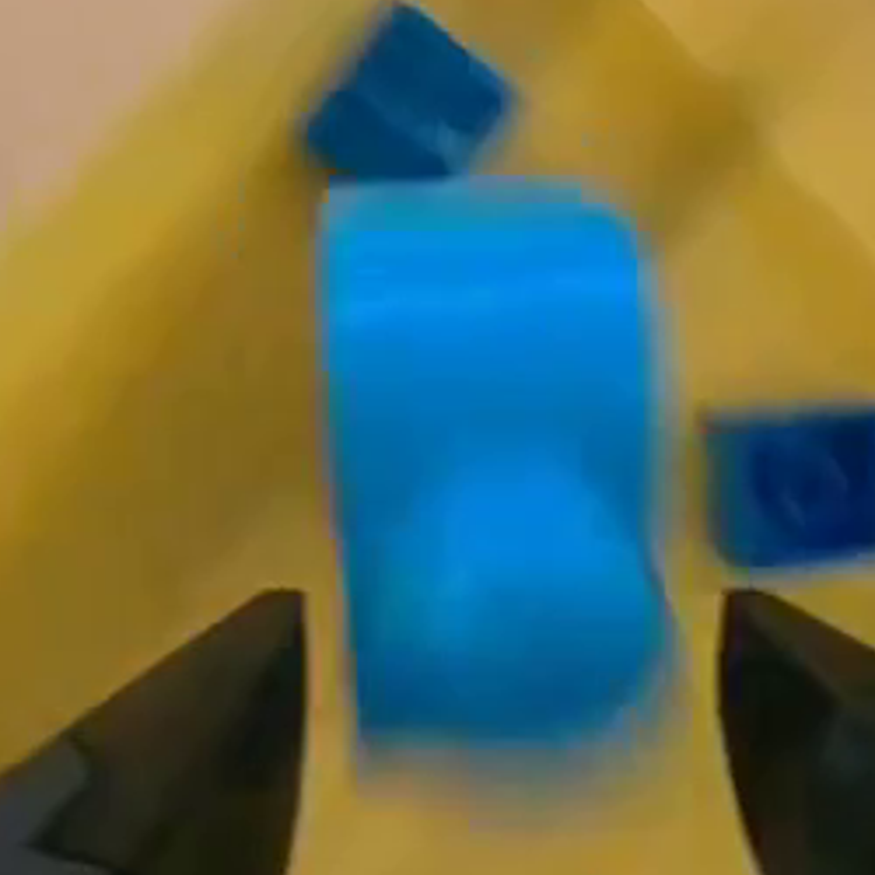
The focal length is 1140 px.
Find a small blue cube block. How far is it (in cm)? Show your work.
Location: (407, 120)
Endpoints: (347, 71), (473, 159)
Size in the image = sqrt((473 - 347)**2 + (159 - 71)**2) = 154 px
Actual size ~ 2.7 cm
Distance from the camera = focal length * actual size / size in the image = 1140 * 2.7 / 154 = 20.0 cm
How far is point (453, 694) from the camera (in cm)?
10.1
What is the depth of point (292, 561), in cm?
23.6
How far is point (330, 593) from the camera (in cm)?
23.8
